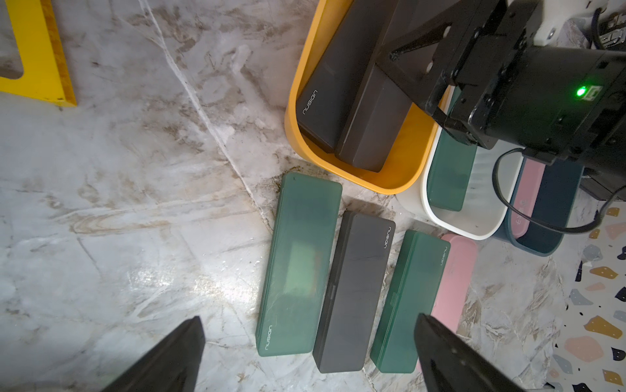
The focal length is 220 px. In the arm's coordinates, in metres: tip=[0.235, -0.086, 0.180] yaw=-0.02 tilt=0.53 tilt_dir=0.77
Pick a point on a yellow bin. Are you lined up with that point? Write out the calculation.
Yellow bin: at (398, 174)
Where the gripper would land: (253, 236)
Gap right in the picture ≈ 0.157 m
Gap up in the picture ≈ 0.064 m
Picture right, in the arm's axes = (cos(yaw), sin(yaw)) = (cos(-0.02), sin(-0.02)) = (1.000, -0.020)
Picture up, in the arm's axes = (-sin(yaw), cos(yaw)) = (0.020, 1.000)
Move = gap right · picture right + gap up · picture up = 0.157 · (1.000, -0.020) + 0.064 · (0.020, 1.000) = (0.158, 0.061) m
New position = tip + move = (0.235, -0.086) + (0.158, 0.061) = (0.393, -0.025) m
Distance to move = √(0.158² + 0.061²) = 0.169 m
Lined up (within 0.02 m)? 0.169 ≥ 0.02, so no
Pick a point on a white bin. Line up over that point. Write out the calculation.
White bin: at (474, 222)
Where the gripper would land: (253, 236)
Gap right in the picture ≈ 0.306 m
Gap up in the picture ≈ 0.001 m
Picture right, in the arm's axes = (cos(yaw), sin(yaw)) = (cos(-0.02), sin(-0.02)) = (1.000, -0.020)
Picture up, in the arm's axes = (-sin(yaw), cos(yaw)) = (0.020, 1.000)
Move = gap right · picture right + gap up · picture up = 0.306 · (1.000, -0.020) + 0.001 · (0.020, 1.000) = (0.306, -0.005) m
New position = tip + move = (0.235, -0.086) + (0.306, -0.005) = (0.541, -0.091) m
Distance to move = √(0.306² + (-0.005)²) = 0.306 m
Lined up already (within 0.02 m)? 0.306 ≥ 0.02, so no
